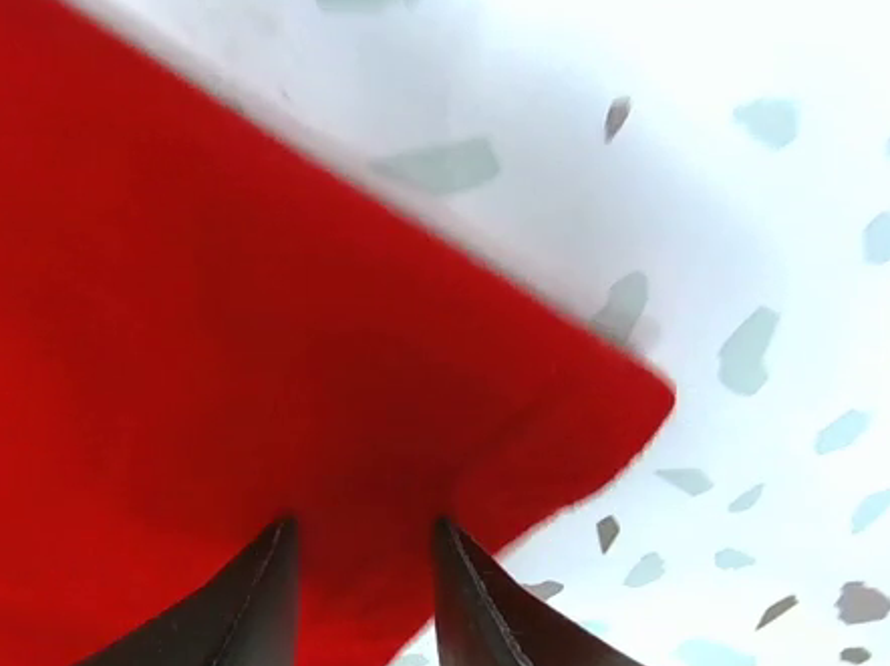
### How much lateral travel brings the tool tip in line with the red t-shirt at (73,349)? Round it.
5cm left

